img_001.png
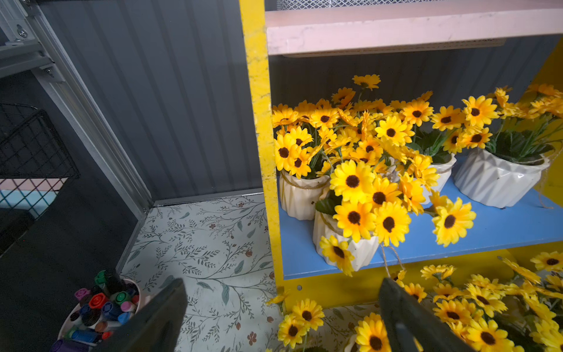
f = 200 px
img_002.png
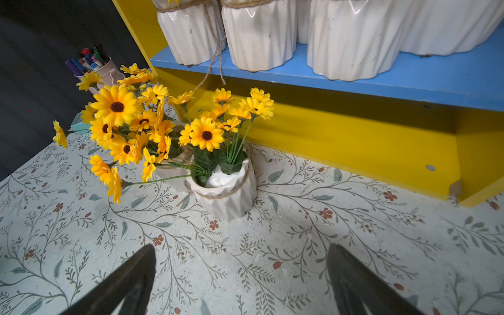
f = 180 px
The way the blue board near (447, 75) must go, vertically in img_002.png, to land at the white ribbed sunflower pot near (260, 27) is up.
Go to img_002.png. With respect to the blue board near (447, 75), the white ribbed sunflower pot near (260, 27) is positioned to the left in the frame.
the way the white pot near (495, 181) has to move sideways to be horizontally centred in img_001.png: left.
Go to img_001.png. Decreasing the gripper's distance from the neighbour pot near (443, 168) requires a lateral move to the right.
